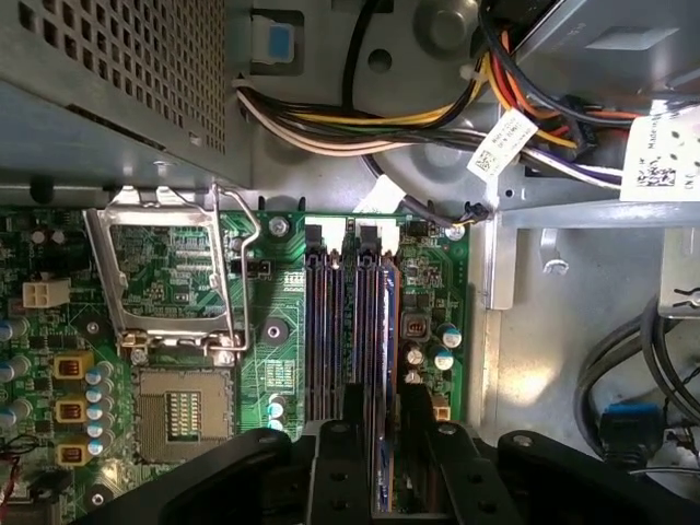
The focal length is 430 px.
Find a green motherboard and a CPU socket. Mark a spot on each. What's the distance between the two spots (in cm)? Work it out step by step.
Green motherboard: pixel (272, 284), depth ≈ 17.9 cm
CPU socket: pixel (181, 410), depth ≈ 18.2 cm
Difference in the image plane ≈ 6.7 cm
Depth difference = 18.2 - 17.9 = 0.3 cm
Straight-line distance = √(difference in the image plane² + depth difference²) = √(6.7² + 0.3²) = 6.7 cm
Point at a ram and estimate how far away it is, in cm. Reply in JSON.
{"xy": [388, 328], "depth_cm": 16.3}
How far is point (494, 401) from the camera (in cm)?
20.2
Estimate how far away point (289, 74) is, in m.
0.180
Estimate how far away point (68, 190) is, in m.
0.179
